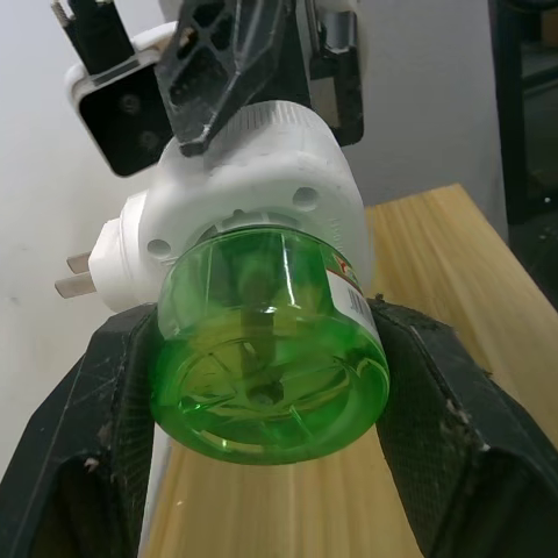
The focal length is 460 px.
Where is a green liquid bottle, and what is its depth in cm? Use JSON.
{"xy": [270, 372], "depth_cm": 7.9}
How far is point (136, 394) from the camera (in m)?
0.073
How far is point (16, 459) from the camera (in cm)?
6.0
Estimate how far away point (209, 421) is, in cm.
8.5
